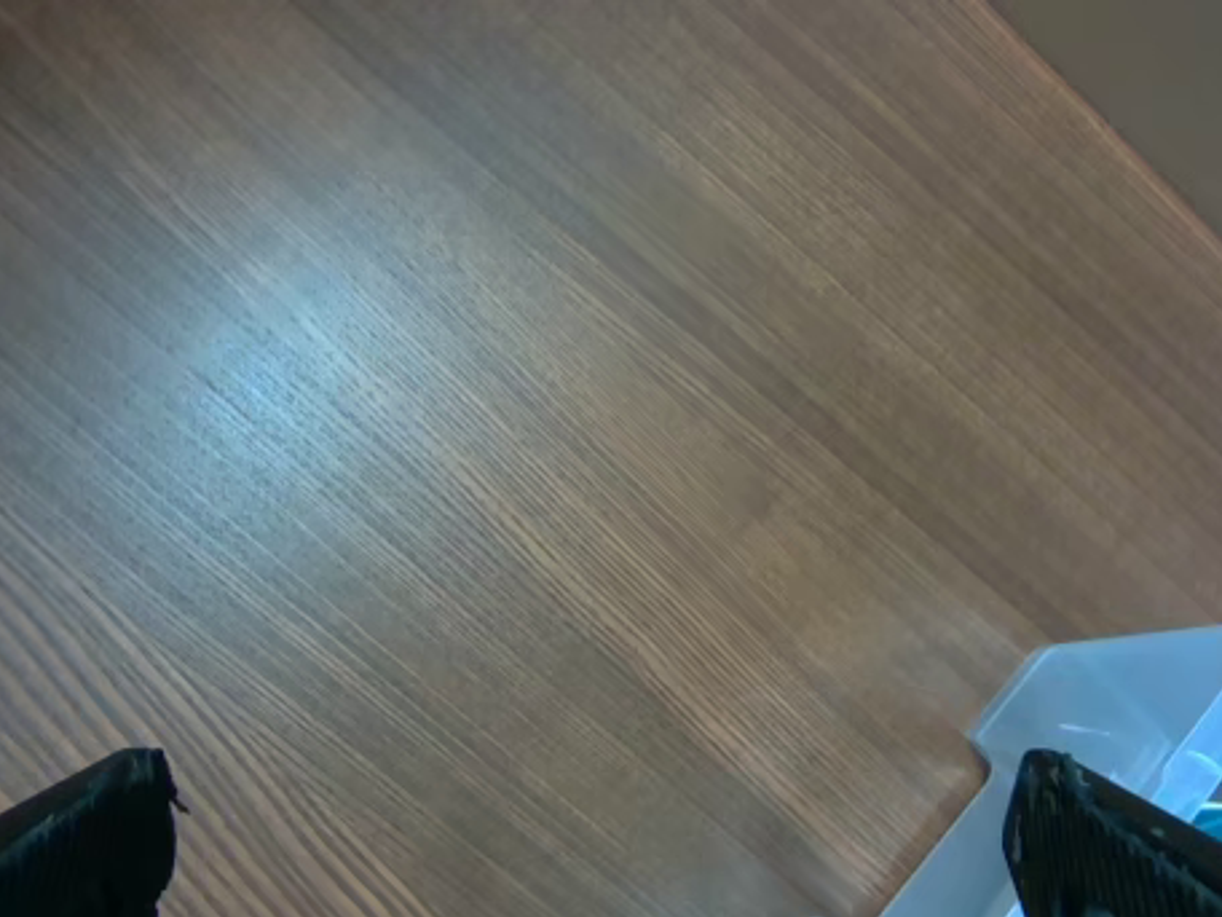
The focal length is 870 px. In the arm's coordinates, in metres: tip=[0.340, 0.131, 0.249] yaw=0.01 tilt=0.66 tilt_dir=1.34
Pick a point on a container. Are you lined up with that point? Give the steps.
Container: at (1212, 727)
Spot straight below the gripper: (473, 685)
Offset right in the image ≈ 0.213 m
Offset up in the image ≈ -0.006 m
Image right, in the arm's axes = (cos(yaw), sin(yaw)) = (cos(0.01), sin(0.01)) = (1.000, 0.010)
Image up, in the arm's axes = (-sin(yaw), cos(yaw)) = (-0.010, 1.000)
Move = offset right × image right + offset up × image up = 0.213 × (1.000, 0.010) + (-0.006) × (-0.010, 1.000) = (0.213, -0.004) m
Target = tip + move = (0.340, 0.131) + (0.213, -0.004) = (0.553, 0.127) m
Length of the move = √(0.213² + (-0.004)²) = 0.213 m
Lined up (within 0.02 m)? 0.213 ≥ 0.02, so no
